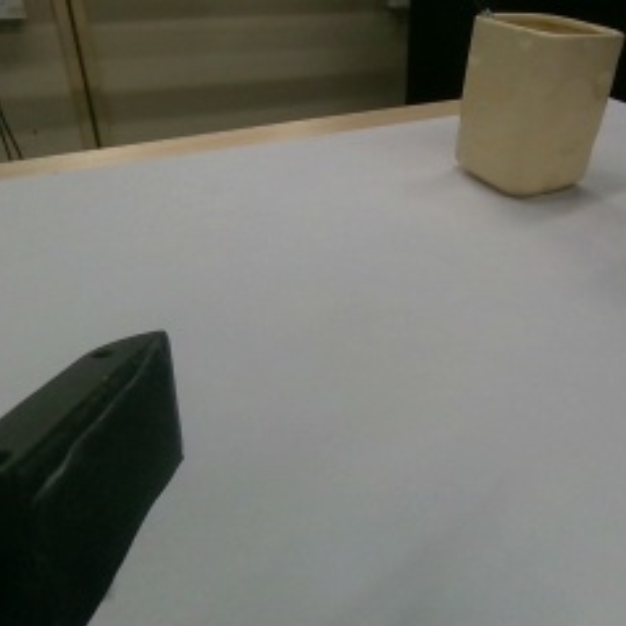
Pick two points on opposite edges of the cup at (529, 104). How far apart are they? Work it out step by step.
True size: about 9.7 cm
Opposite edges: (465, 91), (601, 119)
Apparent size = sqrt((601 - 465)^2 + (119 - 91)^2) = 139 px
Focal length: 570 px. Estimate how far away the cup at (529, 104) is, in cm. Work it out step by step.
Depth = focal length * true size / apparent size = 570 * 9.7 / 139 = 39.8 cm
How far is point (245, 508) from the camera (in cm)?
18.6
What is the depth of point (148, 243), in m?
0.316
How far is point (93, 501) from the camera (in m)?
0.068
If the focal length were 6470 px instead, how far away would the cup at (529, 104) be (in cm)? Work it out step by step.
Depth = focal length * true size / apparent size = 6470 * 9.7 / 139 = 451.5 cm
